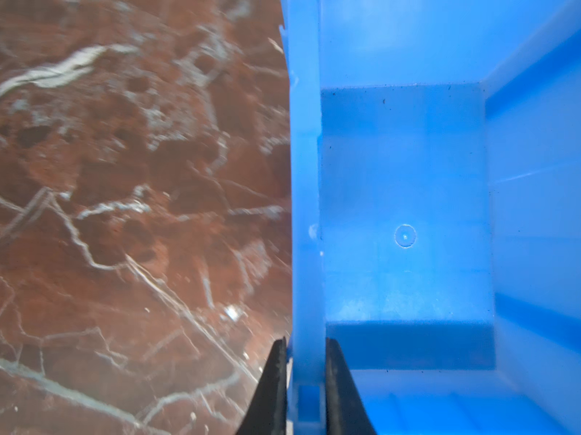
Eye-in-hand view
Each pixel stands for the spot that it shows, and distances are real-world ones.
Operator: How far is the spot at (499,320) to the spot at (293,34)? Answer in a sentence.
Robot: It comes to 21.6cm.
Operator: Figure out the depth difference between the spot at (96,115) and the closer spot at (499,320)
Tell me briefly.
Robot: By about 3.7cm.
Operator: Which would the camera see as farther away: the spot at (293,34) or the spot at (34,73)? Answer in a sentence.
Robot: The spot at (34,73) is further.
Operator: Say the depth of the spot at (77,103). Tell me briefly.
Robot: 20.5cm or so.
